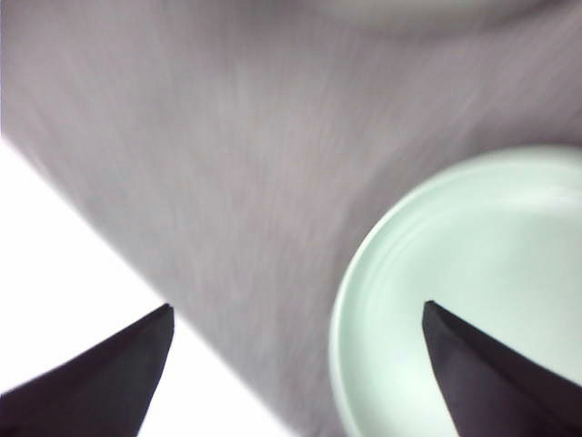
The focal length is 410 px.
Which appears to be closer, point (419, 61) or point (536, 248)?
point (536, 248)

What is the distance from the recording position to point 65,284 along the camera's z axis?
0.281 metres

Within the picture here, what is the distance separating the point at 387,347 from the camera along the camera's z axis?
9.14 inches

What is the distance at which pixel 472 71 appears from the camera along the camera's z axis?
23.4 cm

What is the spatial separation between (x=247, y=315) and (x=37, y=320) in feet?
0.492

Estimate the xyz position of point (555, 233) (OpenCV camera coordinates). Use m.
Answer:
(0.134, 0.009, 0.217)

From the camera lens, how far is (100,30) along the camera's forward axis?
10.94 inches

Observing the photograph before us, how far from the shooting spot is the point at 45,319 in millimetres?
282

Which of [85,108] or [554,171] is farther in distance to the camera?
[85,108]

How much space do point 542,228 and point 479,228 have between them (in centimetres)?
3.1

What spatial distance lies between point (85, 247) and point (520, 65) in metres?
0.292

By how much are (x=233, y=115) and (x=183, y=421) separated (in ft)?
0.646

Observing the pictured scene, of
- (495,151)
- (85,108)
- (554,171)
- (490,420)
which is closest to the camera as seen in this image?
(490,420)

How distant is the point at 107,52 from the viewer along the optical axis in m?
0.277

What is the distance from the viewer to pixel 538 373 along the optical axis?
83 mm

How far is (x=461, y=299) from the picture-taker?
22.7cm

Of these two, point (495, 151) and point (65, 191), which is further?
point (65, 191)

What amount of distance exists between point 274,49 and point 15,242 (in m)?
0.223

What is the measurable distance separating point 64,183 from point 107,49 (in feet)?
0.312

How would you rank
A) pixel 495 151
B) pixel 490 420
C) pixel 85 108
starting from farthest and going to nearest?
pixel 85 108 > pixel 495 151 > pixel 490 420

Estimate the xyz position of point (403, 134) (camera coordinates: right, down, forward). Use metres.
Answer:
(0.061, -0.048, 0.241)

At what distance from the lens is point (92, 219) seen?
0.279m

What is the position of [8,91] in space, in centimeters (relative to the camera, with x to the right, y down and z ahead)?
(-20.6, -8.9, 29.2)
